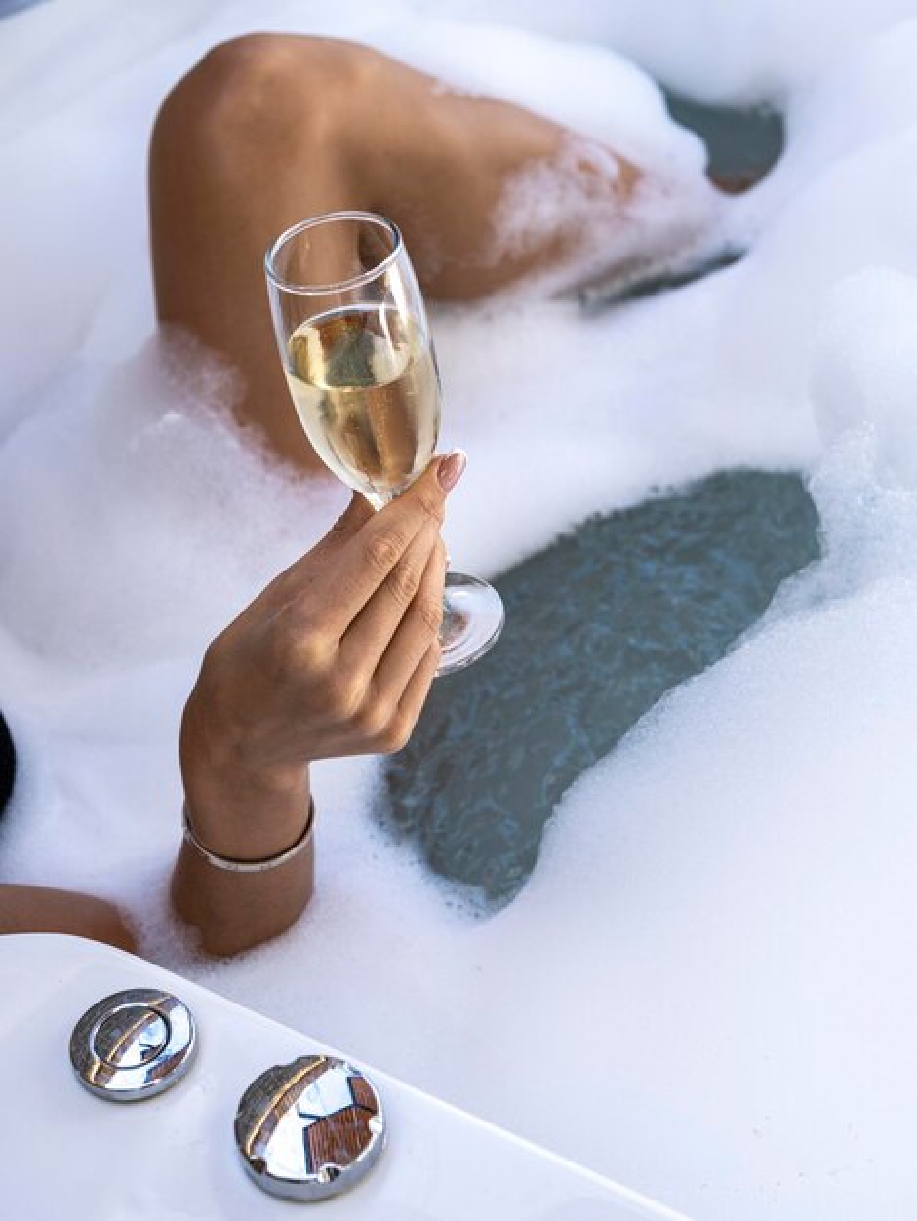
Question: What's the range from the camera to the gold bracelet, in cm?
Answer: The distance between the lens and the gold bracelet is 112.2 cm.

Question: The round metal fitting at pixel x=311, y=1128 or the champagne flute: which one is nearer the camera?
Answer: In the depth comparison of the round metal fitting at pixel x=311, y=1128 and the champagne flute, the closer one is the round metal fitting.

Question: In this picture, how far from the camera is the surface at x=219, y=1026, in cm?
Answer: The estimated depth of the surface at x=219, y=1026 from the camera is 88.8 cm.

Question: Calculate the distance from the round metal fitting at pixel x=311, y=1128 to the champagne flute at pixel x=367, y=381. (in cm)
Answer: A straight line from the round metal fitting at pixel x=311, y=1128 to the champagne flute at pixel x=367, y=381 would be 32.0 cm long.

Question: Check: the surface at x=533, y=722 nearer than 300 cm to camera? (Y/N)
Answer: Y

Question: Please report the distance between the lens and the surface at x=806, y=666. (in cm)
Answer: The photo places the surface at x=806, y=666 at a depth of 121.0 cm.

